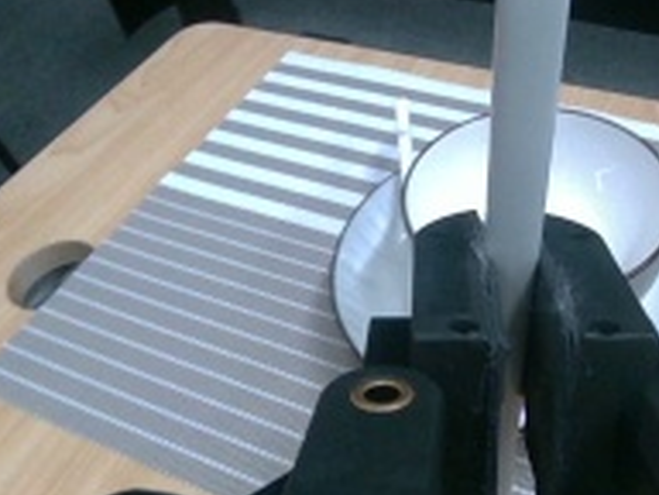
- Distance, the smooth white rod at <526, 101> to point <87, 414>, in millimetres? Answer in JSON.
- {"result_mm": 325}
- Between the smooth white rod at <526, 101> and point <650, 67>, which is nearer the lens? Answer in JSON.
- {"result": "smooth white rod at <526, 101>"}
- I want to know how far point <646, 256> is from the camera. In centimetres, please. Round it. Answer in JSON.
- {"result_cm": 30}
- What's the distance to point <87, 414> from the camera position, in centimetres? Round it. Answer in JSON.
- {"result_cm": 36}
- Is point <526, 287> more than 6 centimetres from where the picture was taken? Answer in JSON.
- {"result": true}
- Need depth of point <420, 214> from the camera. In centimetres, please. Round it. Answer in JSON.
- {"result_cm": 32}
